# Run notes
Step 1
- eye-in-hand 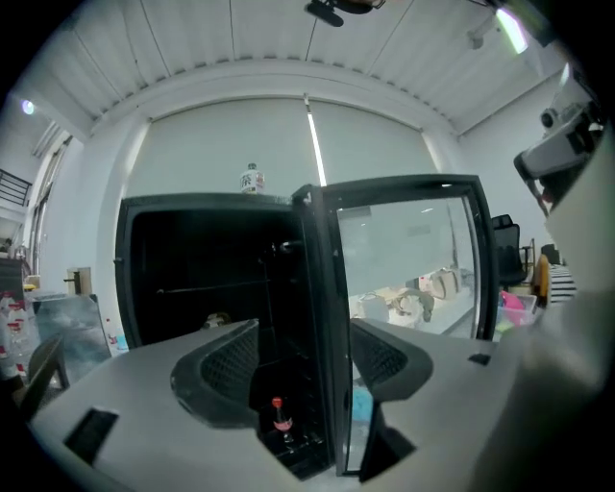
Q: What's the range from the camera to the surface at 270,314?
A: About 52.2 cm.
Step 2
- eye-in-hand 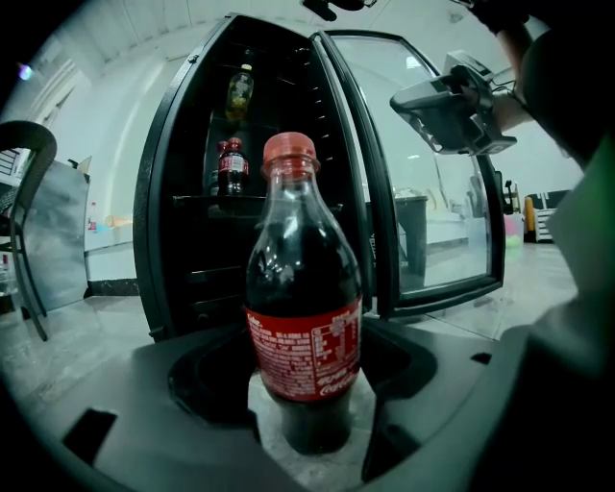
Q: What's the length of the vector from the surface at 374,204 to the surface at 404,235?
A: About 19.3 cm.
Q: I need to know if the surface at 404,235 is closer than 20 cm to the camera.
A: No.
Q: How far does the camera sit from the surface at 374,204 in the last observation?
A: About 25.7 cm.
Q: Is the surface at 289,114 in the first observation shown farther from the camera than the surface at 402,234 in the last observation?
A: Yes.
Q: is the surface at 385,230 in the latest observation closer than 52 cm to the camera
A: Yes.
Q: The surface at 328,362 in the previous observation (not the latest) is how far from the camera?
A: About 24.1 cm.
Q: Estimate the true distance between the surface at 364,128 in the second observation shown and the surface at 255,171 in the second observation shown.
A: About 39.3 cm.
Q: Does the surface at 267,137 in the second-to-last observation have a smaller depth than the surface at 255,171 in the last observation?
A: No.
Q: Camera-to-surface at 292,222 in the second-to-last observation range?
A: About 31.8 cm.
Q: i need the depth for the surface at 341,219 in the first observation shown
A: About 28.7 cm.
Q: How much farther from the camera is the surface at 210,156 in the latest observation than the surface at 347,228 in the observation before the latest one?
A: 9.5 cm.
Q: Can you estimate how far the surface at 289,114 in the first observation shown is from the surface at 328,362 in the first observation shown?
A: About 176.8 cm.
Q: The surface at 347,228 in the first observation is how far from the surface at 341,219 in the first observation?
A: About 2.1 cm.
